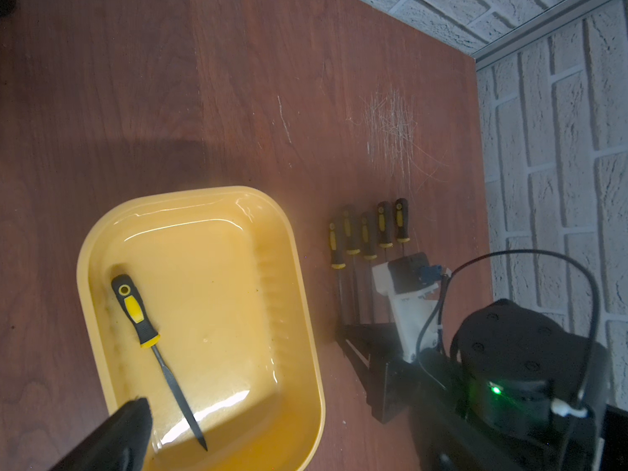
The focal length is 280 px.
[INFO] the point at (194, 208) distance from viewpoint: 9.6 in
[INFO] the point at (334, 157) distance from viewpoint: 15.1 in
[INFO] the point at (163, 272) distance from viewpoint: 9.6 in
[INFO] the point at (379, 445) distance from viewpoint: 15.8 in
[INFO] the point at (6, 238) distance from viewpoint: 7.3 in
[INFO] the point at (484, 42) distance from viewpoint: 24.9 in
